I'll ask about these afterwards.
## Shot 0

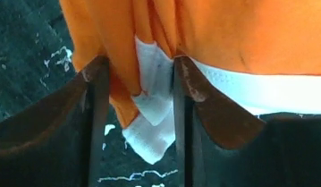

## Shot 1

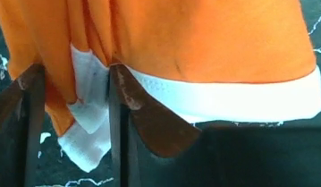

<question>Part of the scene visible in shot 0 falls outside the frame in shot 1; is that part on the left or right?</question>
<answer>left</answer>
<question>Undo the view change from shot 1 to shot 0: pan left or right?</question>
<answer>right</answer>
